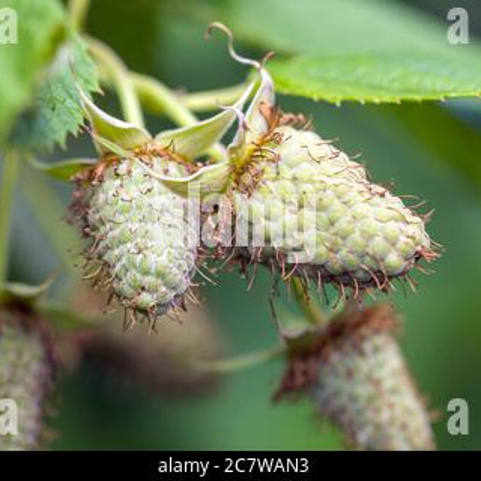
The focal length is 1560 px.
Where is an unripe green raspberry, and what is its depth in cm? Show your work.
Pixel: (323, 214)
Edge pixels: (239, 161), (414, 265)
Size in pixels = sqrt((414 - 239)^2 + (265 - 161)^2) = 204 px
Physical size: about 2.0 cm
Depth = focal length * physical size / size in pixels = 1560 * 2.0 / 204 = 15.3 cm
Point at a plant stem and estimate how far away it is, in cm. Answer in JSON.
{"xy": [3, 221], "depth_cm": 19.3}
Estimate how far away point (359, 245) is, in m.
0.153
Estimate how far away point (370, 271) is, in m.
0.153
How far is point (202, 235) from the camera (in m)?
0.157
